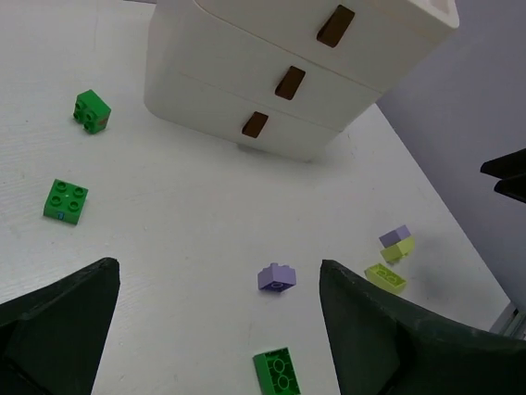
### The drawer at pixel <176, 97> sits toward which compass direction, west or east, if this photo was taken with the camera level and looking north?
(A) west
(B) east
A

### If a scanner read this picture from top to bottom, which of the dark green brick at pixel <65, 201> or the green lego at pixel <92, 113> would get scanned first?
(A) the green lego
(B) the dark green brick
A

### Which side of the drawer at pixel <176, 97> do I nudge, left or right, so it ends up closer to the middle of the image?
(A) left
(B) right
A

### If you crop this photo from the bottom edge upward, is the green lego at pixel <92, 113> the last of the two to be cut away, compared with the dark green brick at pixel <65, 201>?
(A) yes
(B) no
A

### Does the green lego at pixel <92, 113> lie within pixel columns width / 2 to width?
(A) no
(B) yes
A

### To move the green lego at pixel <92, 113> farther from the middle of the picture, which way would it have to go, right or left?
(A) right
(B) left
B

